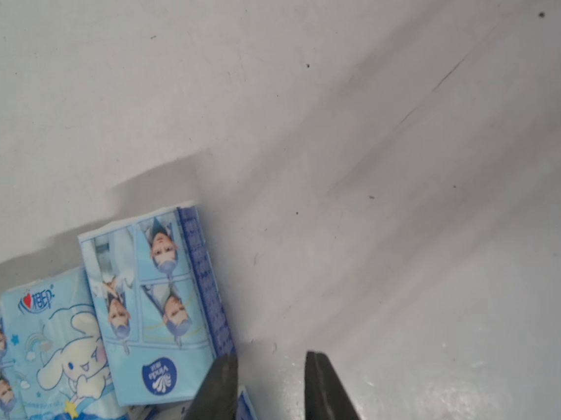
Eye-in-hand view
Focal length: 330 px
Give me the width of the blue packet at 154,289, please. Use cm. Reply in plain English.
Around 5.3 cm across.
Estimate how far the blue packet at 154,289 lies from the light-blue packet at 69,398 in the physical scene. Use cm. Reply in plain English.
~7.0 cm
Work out how far the blue packet at 154,289 is from the camera's viewpoint. Use cm. Reply in plain English.
13.6 cm from the camera.
